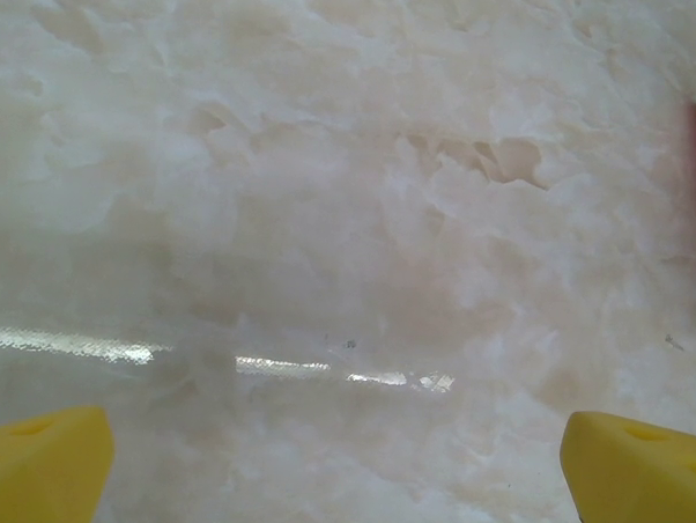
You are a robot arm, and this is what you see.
is the spot at pixel (x=31, y=115) further away than 0.08 m from cam
Format: JSON Answer: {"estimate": true}
What's the distance to the spot at pixel (x=139, y=472) from the camera position? (in m) Format: JSON Answer: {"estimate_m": 0.157}
Figure out whether the spot at pixel (x=513, y=359) or the spot at pixel (x=668, y=208) is nearer the camera. Format: JSON Answer: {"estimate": "spot at pixel (x=513, y=359)"}
Between the spot at pixel (x=595, y=144) and the spot at pixel (x=31, y=115), what's the distance? (in m) Format: JSON Answer: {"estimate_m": 0.274}
Quick check: how far is the spot at pixel (x=513, y=359) from the spot at pixel (x=668, y=208)? (in m) Format: JSON Answer: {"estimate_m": 0.140}
